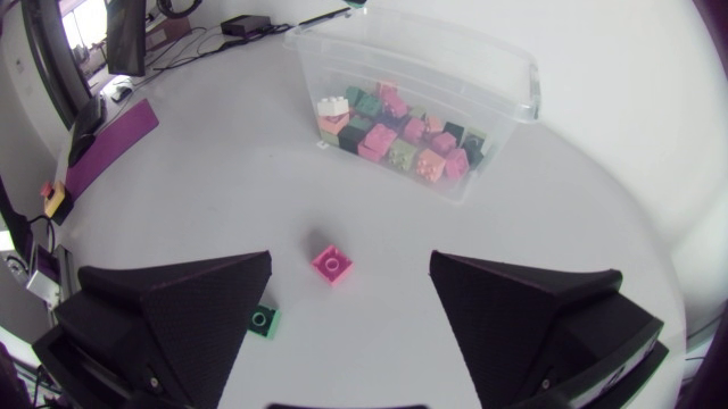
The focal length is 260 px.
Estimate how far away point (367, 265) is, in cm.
27.4
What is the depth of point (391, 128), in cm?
28.8
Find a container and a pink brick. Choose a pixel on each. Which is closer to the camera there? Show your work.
Container: pixel (400, 61), depth ≈ 20.4 cm
Pink brick: pixel (332, 265), depth ≈ 25.8 cm
Comparison: 20.4 < 25.8
Closer to the camera: container
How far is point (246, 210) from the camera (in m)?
0.319
